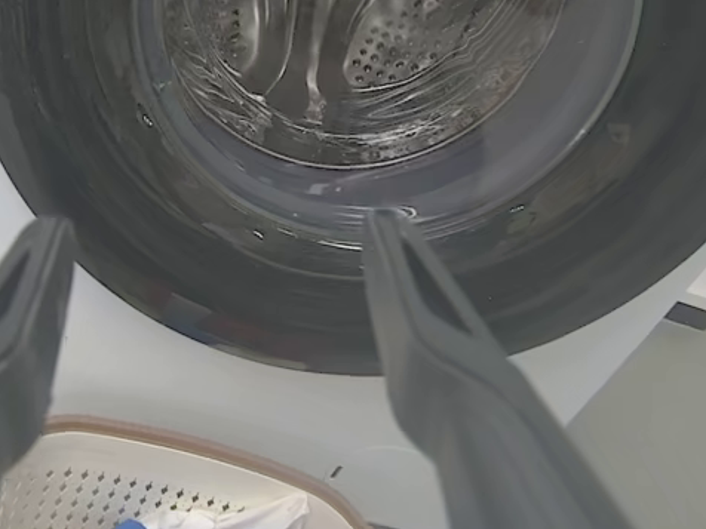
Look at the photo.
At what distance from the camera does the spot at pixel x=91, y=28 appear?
40.7 centimeters or so.
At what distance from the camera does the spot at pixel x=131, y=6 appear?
42.1 centimeters or so.
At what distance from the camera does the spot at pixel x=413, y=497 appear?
71.6 centimeters or so.
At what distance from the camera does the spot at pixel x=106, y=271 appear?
48.3 centimeters or so.
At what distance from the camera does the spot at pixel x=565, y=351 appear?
61.0 centimeters or so.
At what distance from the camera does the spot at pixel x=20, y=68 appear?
39.9 centimeters or so.
